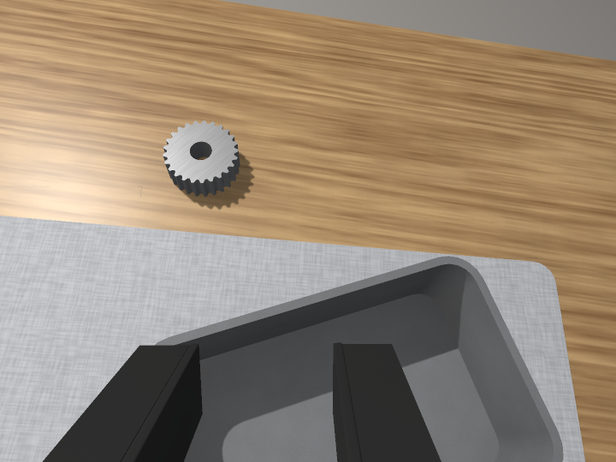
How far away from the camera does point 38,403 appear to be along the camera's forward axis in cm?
24.8

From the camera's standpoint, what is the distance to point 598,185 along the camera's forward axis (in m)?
0.334

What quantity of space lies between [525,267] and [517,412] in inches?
4.16

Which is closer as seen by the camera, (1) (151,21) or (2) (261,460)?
(2) (261,460)

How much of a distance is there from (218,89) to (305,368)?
210 millimetres

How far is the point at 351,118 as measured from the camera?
0.342 m

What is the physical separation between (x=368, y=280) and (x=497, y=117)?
7.90 inches

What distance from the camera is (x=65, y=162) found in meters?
0.310

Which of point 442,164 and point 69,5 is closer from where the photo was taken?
point 442,164

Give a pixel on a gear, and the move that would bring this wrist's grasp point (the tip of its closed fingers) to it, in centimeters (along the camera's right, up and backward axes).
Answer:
(198, 147), offset (-6.3, 9.0, -19.9)

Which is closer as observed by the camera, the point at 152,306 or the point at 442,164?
the point at 152,306

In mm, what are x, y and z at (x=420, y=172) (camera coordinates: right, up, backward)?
(79, 41, -327)

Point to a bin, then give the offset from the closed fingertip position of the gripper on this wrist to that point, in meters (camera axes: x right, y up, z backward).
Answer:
[433, 346], offset (0.083, -0.033, -0.163)

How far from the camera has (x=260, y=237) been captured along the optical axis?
11.74 inches

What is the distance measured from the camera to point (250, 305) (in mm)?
278

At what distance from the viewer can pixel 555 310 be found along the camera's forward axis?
0.956 feet

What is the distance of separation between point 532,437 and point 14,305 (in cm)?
28.6

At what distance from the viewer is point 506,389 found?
23.3cm

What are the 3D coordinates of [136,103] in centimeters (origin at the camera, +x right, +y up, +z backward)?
(-12.3, 9.2, -33.4)
